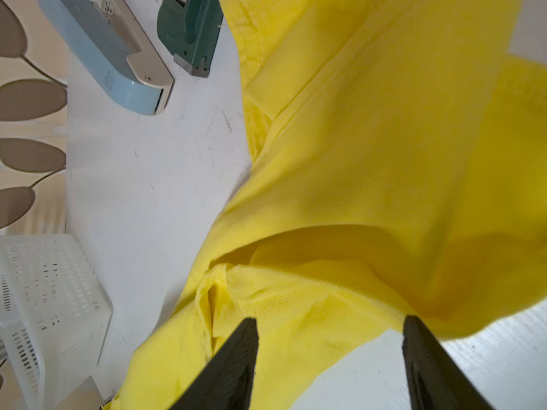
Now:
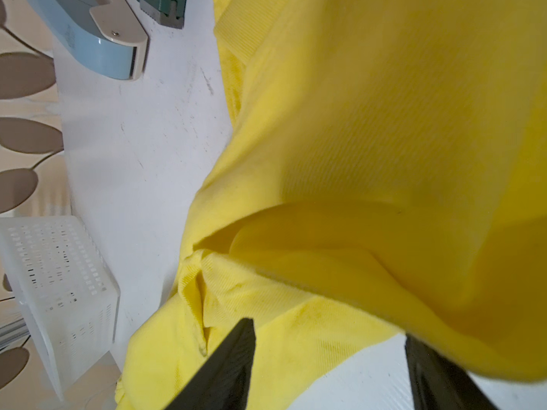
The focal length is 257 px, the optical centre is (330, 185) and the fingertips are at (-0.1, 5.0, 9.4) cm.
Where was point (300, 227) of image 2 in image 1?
[313, 245]
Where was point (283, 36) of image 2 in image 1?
[305, 106]
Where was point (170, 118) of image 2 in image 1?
[187, 149]
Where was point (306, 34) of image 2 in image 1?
[322, 106]
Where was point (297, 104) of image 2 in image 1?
[314, 155]
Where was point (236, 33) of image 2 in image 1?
[265, 95]
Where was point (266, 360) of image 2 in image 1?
[272, 362]
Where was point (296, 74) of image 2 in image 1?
[314, 133]
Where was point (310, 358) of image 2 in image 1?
[314, 355]
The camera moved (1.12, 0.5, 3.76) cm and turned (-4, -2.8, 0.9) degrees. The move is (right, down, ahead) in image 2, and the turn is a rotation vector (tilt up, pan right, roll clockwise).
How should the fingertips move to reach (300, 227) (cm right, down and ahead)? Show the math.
Match in image 1: (313, 245)
Lens distortion: small
Corrected for the turn = (313, 245) rotated by (4, 2.8, -0.9) degrees = (327, 226)
Parallax in x = 327 - 300 = 27 px
Pixels from centre = 327 - 330 = -3 px
Depth = (focal length · move right - pixels from centre · move ahead) / parallax = (257 · 1.12 - (-3) · 3.76) / 27 = (287.84 - (-11.28)) / 27 = 299.12 / 27 = 11.1 cm
Right of the camera = (x - centre x) · depth / focal length = (300 - 330) · 11.1 / 257 = -1.3 cm
Down from the camera = (y - centre y) · depth / focal length = (227 - 185) · 11.1 / 257 = 1.8 cm
From the fingertips = (right, down, depth) - fingertips = (-1.3, 1.8, 11.1) - (-0.1, 5.0, 9.4) = (-1.2, -3.2, 1.7) cm
Is that point where the fingertips would close? no
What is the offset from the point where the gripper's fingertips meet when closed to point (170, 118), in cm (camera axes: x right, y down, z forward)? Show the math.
Match in image 1: (187, 149)
Lens distortion: small
Corrected for the turn = (187, 149) rotated by (4, 2.8, -0.9) degrees = (201, 134)
Parallax in x = 201 - 170 = 31 px
Pixels from centre = 201 - 330 = -129 px
Depth = (focal length · move right - pixels from centre · move ahead) / parallax = (257 · 1.12 - (-129) · 3.76) / 31 = (287.84 - (-485.04)) / 31 = 772.88 / 31 = 24.9 cm
Right of the camera ≈ -15.6 cm
Down from the camera ≈ -6.0 cm
From the fingertips = (right, down, depth) - fingertips = (-15.6, -6.0, 24.9) - (-0.1, 5.0, 9.4) = (-15.5, -11.0, 15.5) cm
Is that point where the fingertips would close? no
